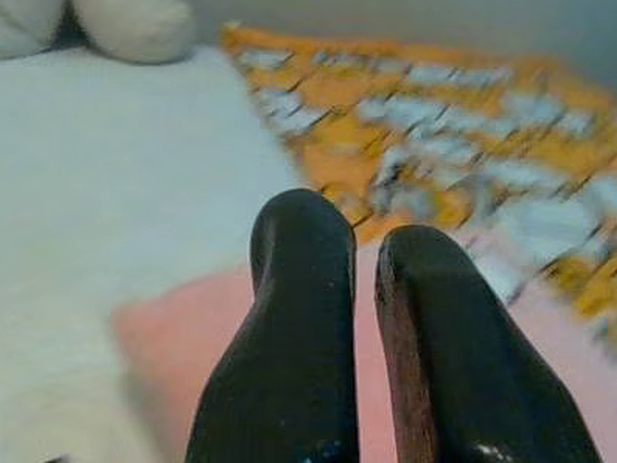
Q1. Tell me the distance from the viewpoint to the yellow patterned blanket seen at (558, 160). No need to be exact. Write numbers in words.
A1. Eight hundred eighty-six millimetres.

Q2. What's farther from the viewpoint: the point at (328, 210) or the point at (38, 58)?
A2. The point at (38, 58).

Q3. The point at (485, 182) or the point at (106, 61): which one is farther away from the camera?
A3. The point at (106, 61).

